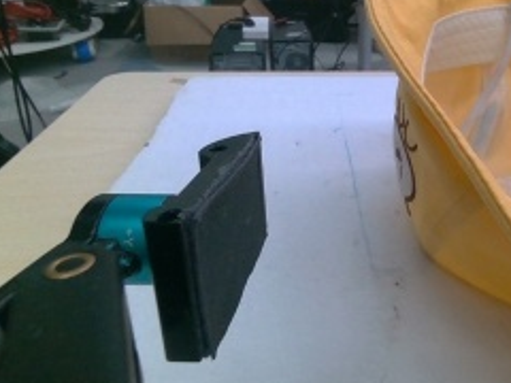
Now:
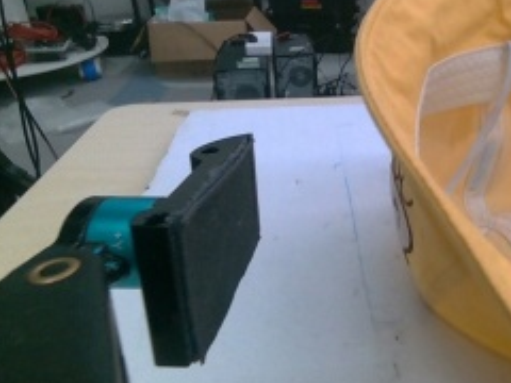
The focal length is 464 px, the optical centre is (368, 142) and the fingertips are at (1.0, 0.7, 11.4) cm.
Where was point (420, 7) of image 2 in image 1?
out of view
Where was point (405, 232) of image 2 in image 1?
[408, 182]
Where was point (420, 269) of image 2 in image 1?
[421, 222]
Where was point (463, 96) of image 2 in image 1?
[466, 55]
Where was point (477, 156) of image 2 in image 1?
[479, 119]
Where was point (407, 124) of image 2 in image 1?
[415, 69]
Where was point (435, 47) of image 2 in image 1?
[442, 1]
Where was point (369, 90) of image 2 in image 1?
[379, 27]
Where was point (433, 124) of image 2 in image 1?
[436, 83]
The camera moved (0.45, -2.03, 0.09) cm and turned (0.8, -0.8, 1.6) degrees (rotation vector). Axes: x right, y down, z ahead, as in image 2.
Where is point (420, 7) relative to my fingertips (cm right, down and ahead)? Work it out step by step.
Same point in image 1: out of view, so can't triangulate
Estimated depth ≈ 21.4 cm
Right of the camera = (x − centre x) × depth / focal length = (420 − 368) × 21.4 / 464 = 2.4 cm
Down from the camera = (y − centre y) × depth / focal length = (7 − 142) × 21.4 / 464 = -6.2 cm
Offset = (right, down, depth) − fingertips = (2.4, -6.2, 21.4) − (1.0, 0.7, 11.4) = (1.4, -6.9, 10.0) cm
Between the fingers? no
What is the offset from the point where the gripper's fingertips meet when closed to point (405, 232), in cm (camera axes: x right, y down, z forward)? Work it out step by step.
Same point in image 1: (408, 182)
Lens distortion: small
Corrected for the turn = (408, 182) rotated by (-0.8, 0.8, -1.6) degrees = (416, 187)
Parallax in y = 187 − 232 = -45 px
Pixels from centre = 187 − 142 = 45 px
Depth = (focal length × move down − pixels from centre × move ahead) / parallax = (464 × (-2.03) − 45 × 0.09) / (-45) = (-941.92 − 4.05) / (-45) = -945.97 / (-45) = 21.0 cm
Right of the camera = (x − centre x) × depth / focal length = (405 − 368) × 21.0 / 464 = 1.7 cm
Down from the camera = (y − centre y) × depth / focal length = (232 − 142) × 21.0 / 464 = 4.1 cm
Offset = (right, down, depth) − fingertips = (1.7, 4.1, 21.0) − (1.0, 0.7, 11.4) = (0.7, 3.4, 9.6) cm
Between the fingers? no
